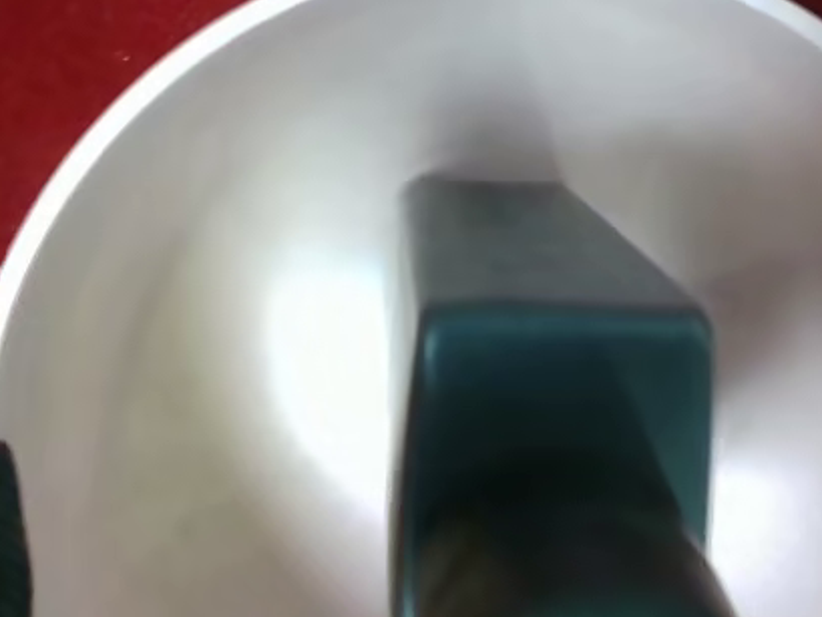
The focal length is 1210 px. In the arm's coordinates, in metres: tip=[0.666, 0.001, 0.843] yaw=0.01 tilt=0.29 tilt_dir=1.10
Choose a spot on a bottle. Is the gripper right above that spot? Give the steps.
Bottle: pixel (549, 417)
Spot straight below the gripper: (533, 516)
Gap right in the image ≈ 0.003 m
Gap up in the image ≈ 0.007 m
Image right, in the arm's axes = (cos(yaw), sin(yaw)) = (cos(0.01), sin(0.01)) = (1.000, 0.010)
Image up, in the arm's axes = (-sin(yaw), cos(yaw)) = (-0.010, 1.000)
Move = gap right · image right + gap up · image up = 0.003 · (1.000, 0.010) + 0.007 · (-0.010, 1.000) = (0.003, 0.007) m
New position = tip + move = (0.666, 0.001) + (0.003, 0.007) = (0.669, 0.008) m
Distance to move = √(0.003² + 0.007²) = 0.008 m
Lined up (within 0.02 m)? 0.008 < 0.02, so yes
